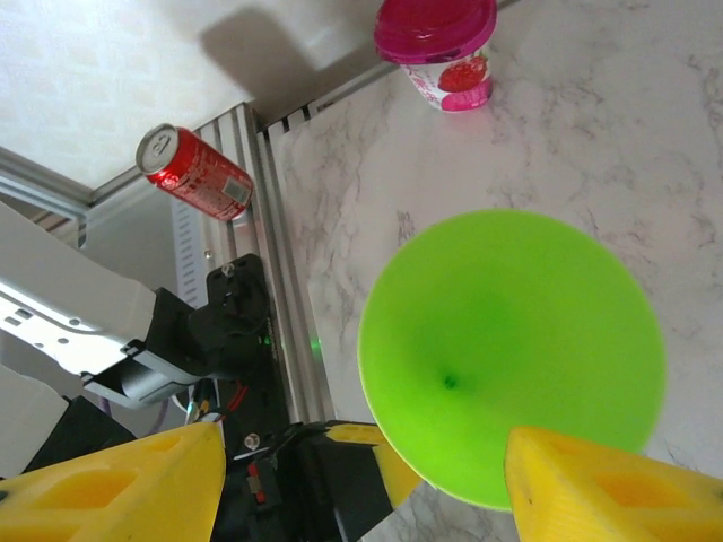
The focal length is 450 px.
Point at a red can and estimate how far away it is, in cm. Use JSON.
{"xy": [184, 166], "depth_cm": 42.1}
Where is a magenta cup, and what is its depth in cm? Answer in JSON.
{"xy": [435, 38], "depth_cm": 33.5}
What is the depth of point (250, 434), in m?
0.416
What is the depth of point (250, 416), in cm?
42.1
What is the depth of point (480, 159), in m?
0.404
